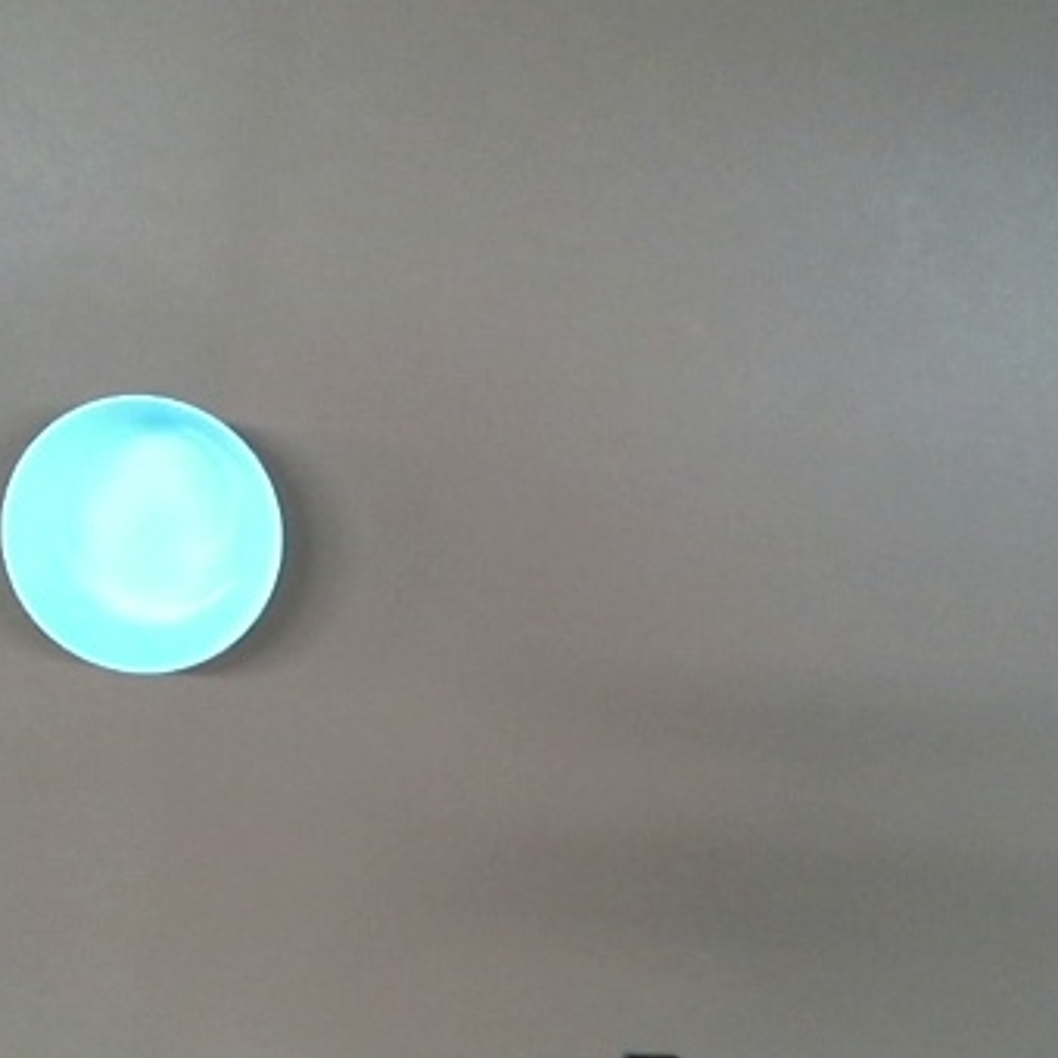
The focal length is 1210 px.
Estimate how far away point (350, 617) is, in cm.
56.6
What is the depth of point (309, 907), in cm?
59.7
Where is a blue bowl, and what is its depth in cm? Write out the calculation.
Location: (138, 533)
Opposite edges: (1, 535), (284, 535)
Size in the image = 284 - 1 = 283 px
True size ≈ 12.4 cm
Depth = focal length × true size / size in the image = 1210 × 12.4 / 283 = 53.0 cm
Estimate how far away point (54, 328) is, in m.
0.535
